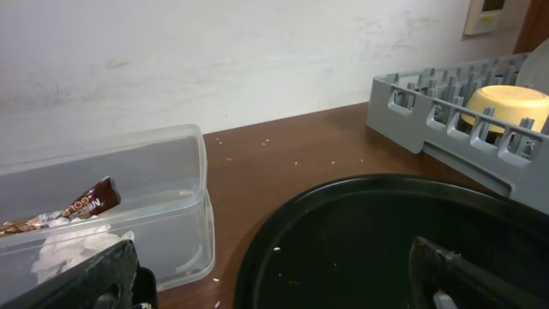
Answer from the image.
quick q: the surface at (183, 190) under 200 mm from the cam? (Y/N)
N
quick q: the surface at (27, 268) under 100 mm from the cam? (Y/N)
N
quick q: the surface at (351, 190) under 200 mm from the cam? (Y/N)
N
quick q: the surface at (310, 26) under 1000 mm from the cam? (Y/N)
Y
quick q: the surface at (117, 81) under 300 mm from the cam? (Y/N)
N
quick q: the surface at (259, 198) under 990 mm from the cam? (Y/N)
Y
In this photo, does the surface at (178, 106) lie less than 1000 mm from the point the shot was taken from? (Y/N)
Y
